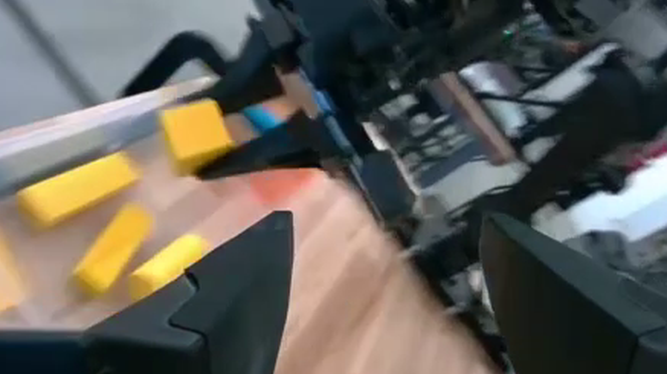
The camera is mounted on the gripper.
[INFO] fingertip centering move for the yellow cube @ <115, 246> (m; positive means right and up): (-0.183, -0.133)
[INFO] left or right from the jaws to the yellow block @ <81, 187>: left
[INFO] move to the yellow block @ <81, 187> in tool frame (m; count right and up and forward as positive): (-0.213, -0.095, 0.239)
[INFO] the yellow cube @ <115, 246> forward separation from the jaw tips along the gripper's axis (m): 0.217
